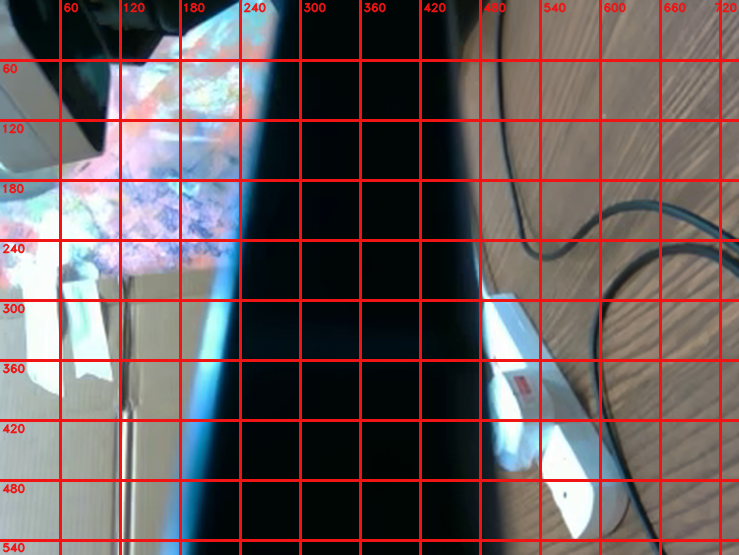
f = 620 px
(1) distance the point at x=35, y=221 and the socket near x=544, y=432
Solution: 96.3 centimeters.
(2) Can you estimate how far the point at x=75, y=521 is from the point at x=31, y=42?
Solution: 84.0 centimeters.
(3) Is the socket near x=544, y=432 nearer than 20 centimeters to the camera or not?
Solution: No.
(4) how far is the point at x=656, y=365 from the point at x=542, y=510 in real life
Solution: 23.0 centimeters.
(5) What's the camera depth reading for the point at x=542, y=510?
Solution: 50.5 centimeters.
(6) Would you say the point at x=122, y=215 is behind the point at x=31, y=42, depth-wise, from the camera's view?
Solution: Yes.
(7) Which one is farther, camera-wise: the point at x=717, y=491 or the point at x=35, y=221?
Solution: The point at x=35, y=221.
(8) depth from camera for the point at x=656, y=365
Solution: 32.6 centimeters.
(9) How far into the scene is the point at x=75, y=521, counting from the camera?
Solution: 80.7 centimeters.
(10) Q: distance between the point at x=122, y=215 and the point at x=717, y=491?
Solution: 99.9 centimeters.
